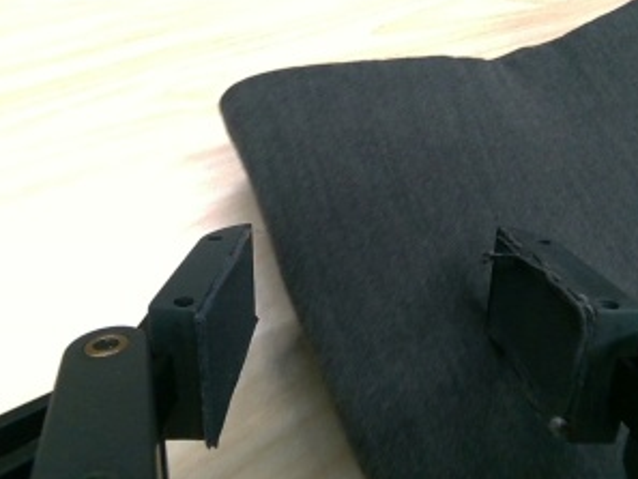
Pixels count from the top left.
distance from camera to point column 280, row 288 - 128 millimeters
point column 359, row 35 vs point column 293, row 340 farther - point column 359, row 35
point column 529, row 303 vs point column 585, row 112 nearer - point column 529, row 303
point column 574, row 91 depth estimate - 149 millimeters
point column 630, row 213 depth estimate - 118 millimeters
true distance point column 293, row 340 to point column 280, row 288 - 15 millimeters
